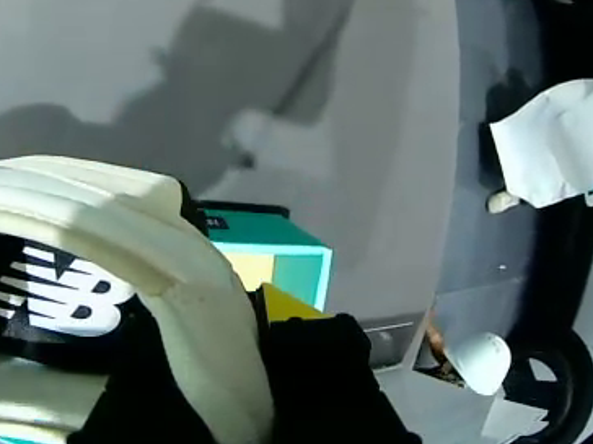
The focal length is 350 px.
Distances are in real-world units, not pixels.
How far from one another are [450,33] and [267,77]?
324mm

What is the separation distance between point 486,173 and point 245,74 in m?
1.567

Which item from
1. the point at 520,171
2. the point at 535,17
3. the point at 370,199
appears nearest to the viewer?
the point at 370,199

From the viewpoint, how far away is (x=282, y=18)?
0.372 m

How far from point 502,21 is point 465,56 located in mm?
470

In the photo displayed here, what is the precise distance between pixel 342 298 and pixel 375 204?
0.458 feet

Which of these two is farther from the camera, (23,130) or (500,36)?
(500,36)

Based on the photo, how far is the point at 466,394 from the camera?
38.3cm

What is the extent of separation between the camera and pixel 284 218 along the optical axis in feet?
1.403

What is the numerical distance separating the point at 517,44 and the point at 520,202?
2.941 feet

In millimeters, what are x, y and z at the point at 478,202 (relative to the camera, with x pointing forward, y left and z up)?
(1569, -917, 60)

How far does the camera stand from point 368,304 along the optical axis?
50.1 centimetres

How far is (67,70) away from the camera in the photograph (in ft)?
0.999

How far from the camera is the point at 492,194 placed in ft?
5.231

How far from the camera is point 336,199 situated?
17.55 inches

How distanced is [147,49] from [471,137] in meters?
1.547

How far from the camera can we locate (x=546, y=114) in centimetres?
119.0

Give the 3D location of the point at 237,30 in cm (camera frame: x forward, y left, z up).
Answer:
(35.8, 6.7, 22.6)

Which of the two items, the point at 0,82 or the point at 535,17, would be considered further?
the point at 535,17

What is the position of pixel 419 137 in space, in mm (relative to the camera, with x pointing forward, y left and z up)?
(471, -182, 116)

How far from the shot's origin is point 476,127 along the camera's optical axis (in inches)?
58.19

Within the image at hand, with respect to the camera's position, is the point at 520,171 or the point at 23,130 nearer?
the point at 23,130

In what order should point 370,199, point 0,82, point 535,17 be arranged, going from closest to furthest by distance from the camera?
point 0,82, point 370,199, point 535,17
